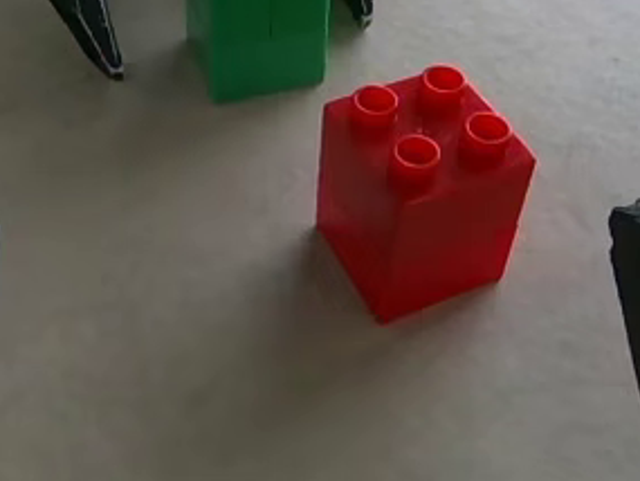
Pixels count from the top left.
Is the spot at (248, 106) more remote from the camera than the spot at (293, 376)? (yes/no)
Answer:
yes
Are the camera and the spot at (481, 329) more than 0.14 m apart? (yes/no)
Answer:
yes
As seen in the photo, which lies farther from the camera: the spot at (587, 196) or the spot at (421, 165)?
Answer:
the spot at (587, 196)
What depth does the camera see the spot at (587, 234) at?
Answer:
0.205 m
Tell me the distance between the camera and the spot at (465, 421).
Answer:
0.176 m
